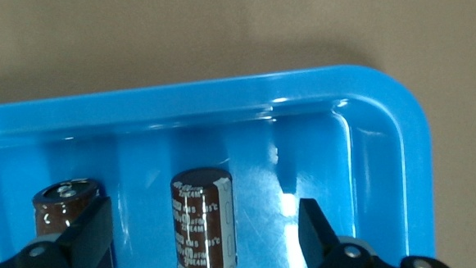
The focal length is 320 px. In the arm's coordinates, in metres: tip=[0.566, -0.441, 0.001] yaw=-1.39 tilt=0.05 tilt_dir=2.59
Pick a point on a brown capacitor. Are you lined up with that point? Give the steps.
Brown capacitor: at (204, 224)
Where the gripper would land: (205, 215)
Gap right in the image ≈ 0.001 m
Gap up in the image ≈ 0.007 m (as if seen from straight overhead; perspective puts the point's pixel below the landing spot)
Image right, in the arm's axes = (cos(yaw), sin(yaw)) = (cos(-1.39), sin(-1.39)) = (0.180, -0.984)
Image up, in the arm's axes = (-sin(yaw), cos(yaw)) = (0.984, 0.180)
Move = gap right * image right + gap up * image up = 0.001 * (0.180, -0.984) + 0.007 * (0.984, 0.180) = (0.007, 0.000) m
New position = tip + move = (0.566, -0.441) + (0.007, 0.000) = (0.573, -0.441) m
Distance to move = sqrt(0.007^2 + 0.000^2) = 0.007 m
Lined up (within 0.02 m)? 0.007 < 0.02, so yes
